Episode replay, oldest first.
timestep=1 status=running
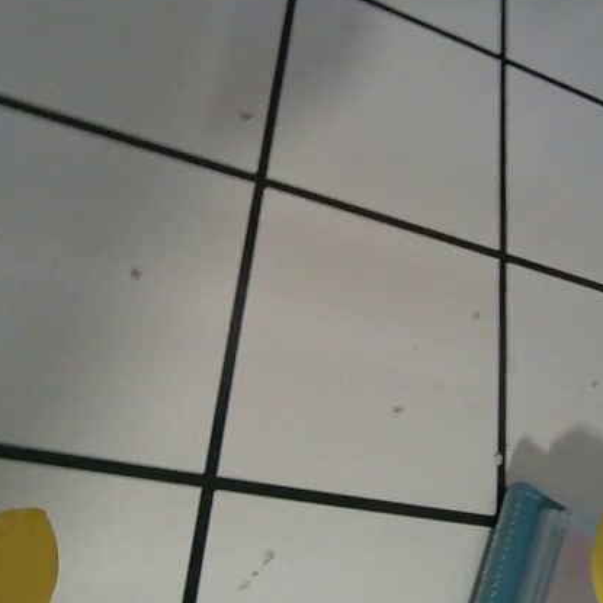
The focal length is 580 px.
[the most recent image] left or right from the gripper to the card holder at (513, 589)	right
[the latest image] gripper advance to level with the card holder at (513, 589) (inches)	2
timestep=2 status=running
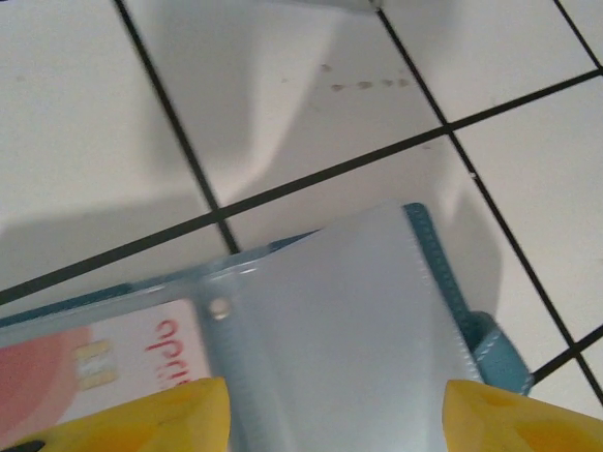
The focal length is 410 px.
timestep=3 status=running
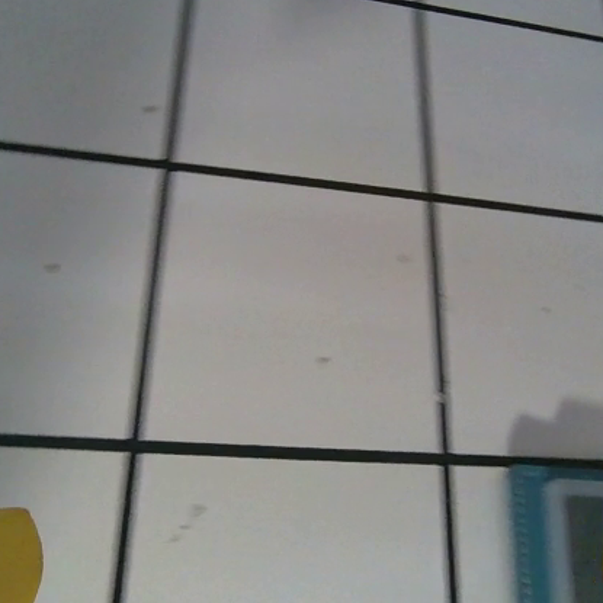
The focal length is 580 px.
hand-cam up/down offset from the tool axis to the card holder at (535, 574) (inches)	3 down
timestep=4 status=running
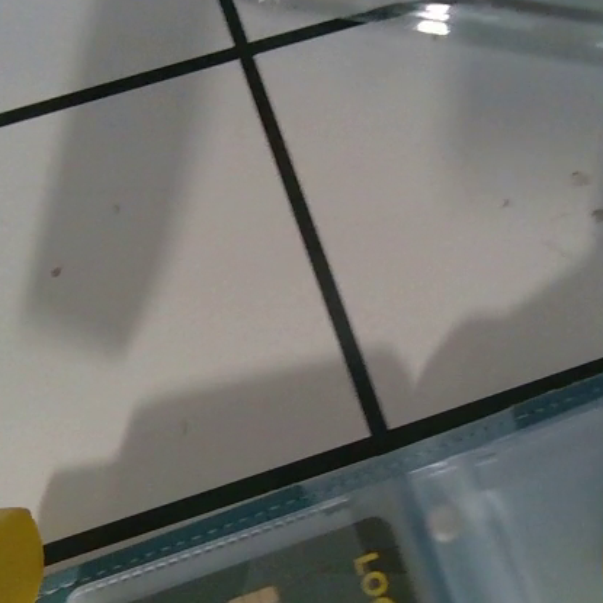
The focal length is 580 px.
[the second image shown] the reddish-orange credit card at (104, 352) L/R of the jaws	left
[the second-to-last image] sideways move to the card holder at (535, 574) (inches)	3 to the right
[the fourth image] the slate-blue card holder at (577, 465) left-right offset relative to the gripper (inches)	2 to the right
